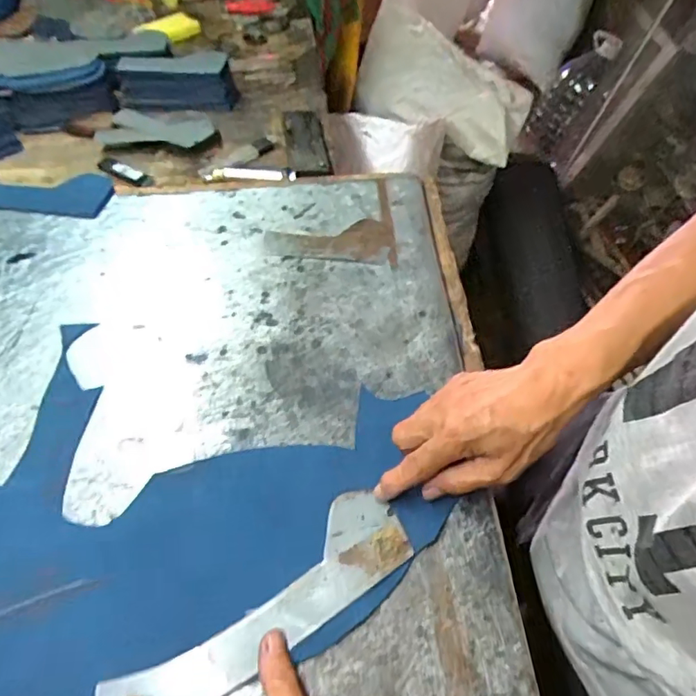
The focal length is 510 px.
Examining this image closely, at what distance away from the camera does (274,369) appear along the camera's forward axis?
0.47 metres

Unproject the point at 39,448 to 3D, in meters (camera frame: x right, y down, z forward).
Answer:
(-0.255, 0.083, 0.418)

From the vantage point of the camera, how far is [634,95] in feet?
5.02

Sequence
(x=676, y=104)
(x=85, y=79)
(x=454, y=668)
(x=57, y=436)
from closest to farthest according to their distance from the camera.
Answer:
(x=454, y=668) < (x=57, y=436) < (x=85, y=79) < (x=676, y=104)

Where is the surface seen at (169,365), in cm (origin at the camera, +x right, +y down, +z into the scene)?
(-16.5, 1.6, 46.8)

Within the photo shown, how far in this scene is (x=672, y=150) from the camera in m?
1.55

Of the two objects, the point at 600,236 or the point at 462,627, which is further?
the point at 600,236

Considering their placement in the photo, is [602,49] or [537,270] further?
[537,270]

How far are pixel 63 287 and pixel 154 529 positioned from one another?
283 mm

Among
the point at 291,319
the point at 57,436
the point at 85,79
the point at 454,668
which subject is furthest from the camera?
the point at 85,79

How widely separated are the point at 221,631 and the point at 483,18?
2228 millimetres

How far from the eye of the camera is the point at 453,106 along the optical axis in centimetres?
115.4

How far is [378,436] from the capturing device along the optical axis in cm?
42.7

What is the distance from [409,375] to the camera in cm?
46.7

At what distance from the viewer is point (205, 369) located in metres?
0.47

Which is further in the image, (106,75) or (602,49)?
(602,49)

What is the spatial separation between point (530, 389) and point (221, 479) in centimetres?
24.5

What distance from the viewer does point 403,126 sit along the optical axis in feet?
3.05

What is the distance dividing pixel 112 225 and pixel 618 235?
166.9 cm

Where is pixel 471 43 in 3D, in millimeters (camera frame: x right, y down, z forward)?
(471, -1162, 1930)

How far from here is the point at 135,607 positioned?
0.35 m

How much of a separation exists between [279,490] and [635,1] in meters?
2.10

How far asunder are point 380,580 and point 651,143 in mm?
1786
